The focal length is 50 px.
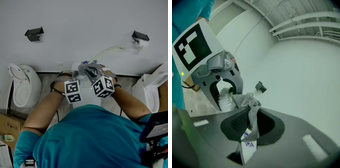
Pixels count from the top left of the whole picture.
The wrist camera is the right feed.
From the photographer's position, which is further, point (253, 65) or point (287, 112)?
point (253, 65)

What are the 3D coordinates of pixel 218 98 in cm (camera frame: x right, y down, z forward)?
(-10.6, 4.2, 12.0)

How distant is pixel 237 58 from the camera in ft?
4.56

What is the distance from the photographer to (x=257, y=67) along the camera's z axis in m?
1.41

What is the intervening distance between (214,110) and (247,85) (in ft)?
3.23

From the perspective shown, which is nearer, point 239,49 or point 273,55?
point 273,55

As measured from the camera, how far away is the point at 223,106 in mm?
110

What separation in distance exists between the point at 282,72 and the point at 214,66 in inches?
32.97

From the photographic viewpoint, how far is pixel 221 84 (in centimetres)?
114.0

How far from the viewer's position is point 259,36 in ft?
3.98

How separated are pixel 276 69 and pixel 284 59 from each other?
0.26 meters

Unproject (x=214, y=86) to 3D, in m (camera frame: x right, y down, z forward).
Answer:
(-0.106, 0.007, 0.104)

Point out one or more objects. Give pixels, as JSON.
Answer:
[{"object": "grey knitted cloth", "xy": [253, 116]}]

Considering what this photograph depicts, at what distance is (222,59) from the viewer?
6.8 cm

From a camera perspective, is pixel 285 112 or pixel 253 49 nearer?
pixel 285 112

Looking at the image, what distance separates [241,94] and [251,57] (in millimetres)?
1648

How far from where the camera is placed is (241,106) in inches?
4.12

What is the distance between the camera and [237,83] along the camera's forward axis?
0.374ft
